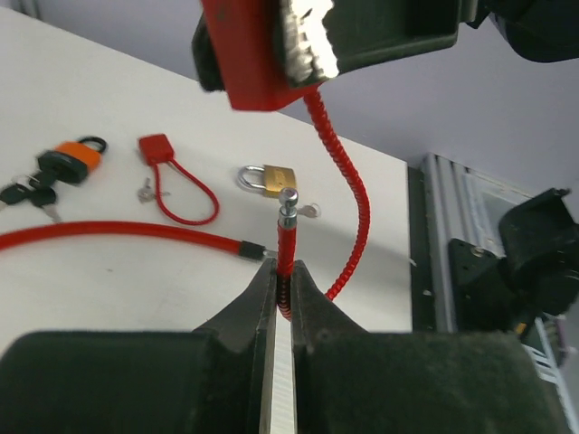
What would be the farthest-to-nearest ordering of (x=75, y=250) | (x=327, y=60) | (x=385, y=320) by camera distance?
(x=385, y=320), (x=75, y=250), (x=327, y=60)

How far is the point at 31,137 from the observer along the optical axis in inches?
15.32

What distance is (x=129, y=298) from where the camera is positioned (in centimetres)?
30.0

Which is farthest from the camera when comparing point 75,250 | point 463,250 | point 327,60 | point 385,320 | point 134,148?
point 463,250

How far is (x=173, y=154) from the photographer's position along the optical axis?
413mm

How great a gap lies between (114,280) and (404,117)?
1.655 ft

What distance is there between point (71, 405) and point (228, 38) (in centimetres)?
7.5

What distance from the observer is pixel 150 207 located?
372 mm

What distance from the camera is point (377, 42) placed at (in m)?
0.101

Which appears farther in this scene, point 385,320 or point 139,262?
point 385,320

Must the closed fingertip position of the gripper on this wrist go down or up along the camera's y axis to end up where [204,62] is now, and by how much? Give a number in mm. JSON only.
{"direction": "up", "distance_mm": 58}

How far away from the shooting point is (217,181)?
0.428 metres

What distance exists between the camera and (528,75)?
509 mm

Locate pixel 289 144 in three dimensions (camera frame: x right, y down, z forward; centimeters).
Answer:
(-0.3, -11.6, 52.5)

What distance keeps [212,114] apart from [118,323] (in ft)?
1.111

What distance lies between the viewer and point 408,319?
37.1 cm

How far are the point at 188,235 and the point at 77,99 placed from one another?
0.272 m

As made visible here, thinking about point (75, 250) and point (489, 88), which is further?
point (489, 88)

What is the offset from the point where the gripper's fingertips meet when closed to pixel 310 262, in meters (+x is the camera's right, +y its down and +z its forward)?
(0.024, 0.026, 0.235)

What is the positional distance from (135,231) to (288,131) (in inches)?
11.58

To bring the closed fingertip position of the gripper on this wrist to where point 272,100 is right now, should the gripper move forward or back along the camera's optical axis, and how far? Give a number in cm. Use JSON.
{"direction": "back", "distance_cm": 6.6}

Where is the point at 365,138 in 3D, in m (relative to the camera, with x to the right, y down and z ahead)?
(0.134, -0.150, 0.633)

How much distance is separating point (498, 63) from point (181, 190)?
1.583 feet

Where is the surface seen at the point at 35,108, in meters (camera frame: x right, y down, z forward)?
(-0.311, -0.139, 0.423)

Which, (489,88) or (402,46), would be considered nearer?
(402,46)

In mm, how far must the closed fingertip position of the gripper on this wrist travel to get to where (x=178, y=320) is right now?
189

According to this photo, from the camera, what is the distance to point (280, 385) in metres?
0.288
